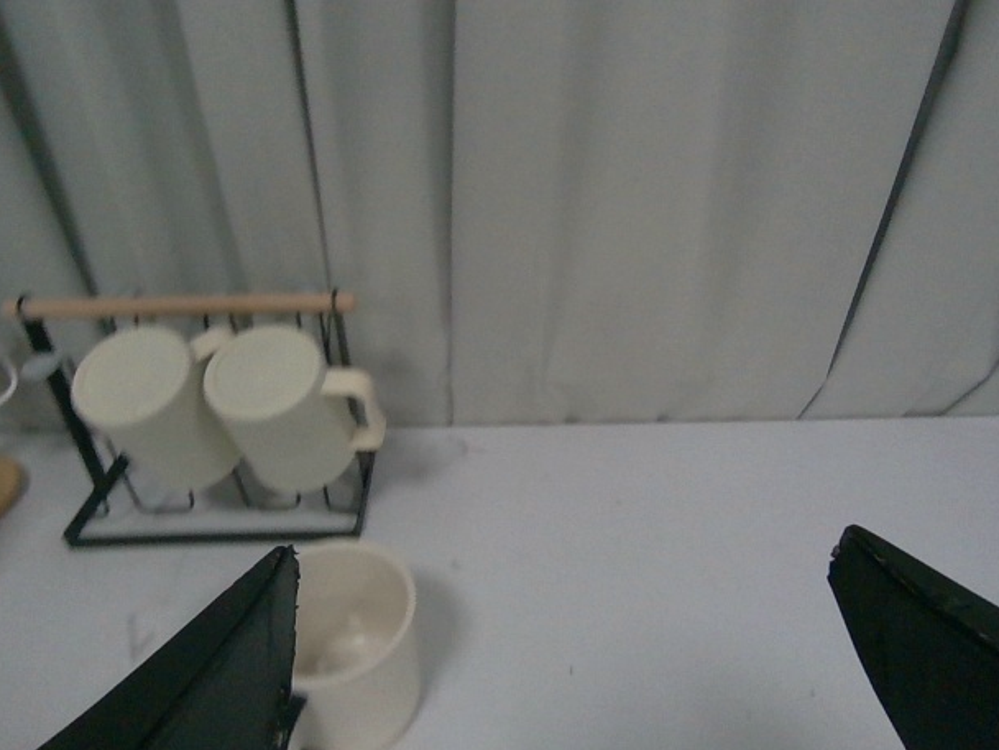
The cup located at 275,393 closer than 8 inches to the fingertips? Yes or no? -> No.
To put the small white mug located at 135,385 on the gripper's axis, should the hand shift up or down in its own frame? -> Down.
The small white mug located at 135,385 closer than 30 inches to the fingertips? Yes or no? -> Yes.
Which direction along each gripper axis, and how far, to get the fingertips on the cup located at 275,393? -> Left 5.4 inches, then down 5.0 inches, then forward 10.7 inches.
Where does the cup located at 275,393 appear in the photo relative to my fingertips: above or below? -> Above.
